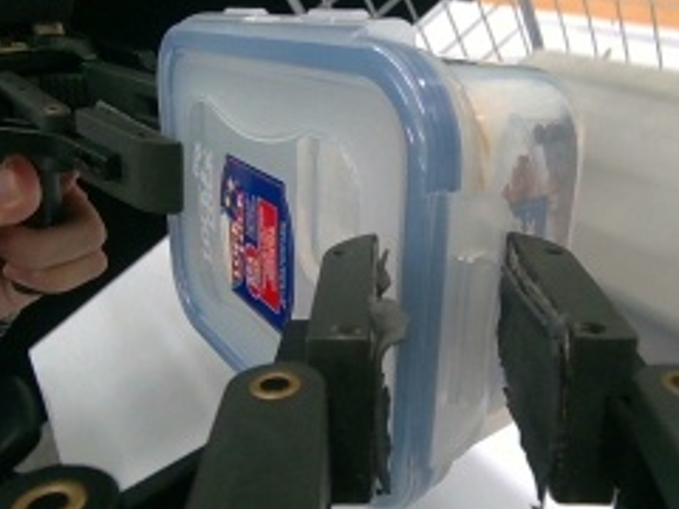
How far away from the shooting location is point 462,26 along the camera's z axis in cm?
53.6

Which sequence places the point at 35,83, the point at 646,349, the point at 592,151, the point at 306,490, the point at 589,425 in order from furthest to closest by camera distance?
the point at 592,151 → the point at 646,349 → the point at 35,83 → the point at 589,425 → the point at 306,490

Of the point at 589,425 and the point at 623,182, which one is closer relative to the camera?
the point at 589,425

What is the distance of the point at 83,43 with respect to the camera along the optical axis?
257mm

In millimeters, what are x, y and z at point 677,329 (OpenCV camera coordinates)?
(151, 33, 262)

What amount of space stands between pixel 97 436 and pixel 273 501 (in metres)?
0.42

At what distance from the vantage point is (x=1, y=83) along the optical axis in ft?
0.74

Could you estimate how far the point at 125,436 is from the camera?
40.7 centimetres

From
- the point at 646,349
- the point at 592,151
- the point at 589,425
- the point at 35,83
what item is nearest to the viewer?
the point at 589,425

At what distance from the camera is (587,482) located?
0.07 meters

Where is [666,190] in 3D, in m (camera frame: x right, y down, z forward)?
(0.171, -0.033, 0.308)

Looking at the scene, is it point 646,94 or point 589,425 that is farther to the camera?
point 646,94

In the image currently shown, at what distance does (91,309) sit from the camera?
20.68 inches

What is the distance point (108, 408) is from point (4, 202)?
0.24m

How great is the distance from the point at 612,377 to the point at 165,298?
450 mm

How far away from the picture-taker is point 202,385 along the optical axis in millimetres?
404

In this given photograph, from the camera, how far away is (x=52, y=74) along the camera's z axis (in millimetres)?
249

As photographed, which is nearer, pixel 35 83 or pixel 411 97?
pixel 411 97

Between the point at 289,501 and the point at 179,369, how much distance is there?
1.305 feet

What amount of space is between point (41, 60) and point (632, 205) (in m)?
0.28

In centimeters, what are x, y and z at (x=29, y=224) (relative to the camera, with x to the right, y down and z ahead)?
(-13.3, -1.3, 27.5)

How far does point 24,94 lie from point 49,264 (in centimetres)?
8.9

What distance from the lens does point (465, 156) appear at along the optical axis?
0.09 meters
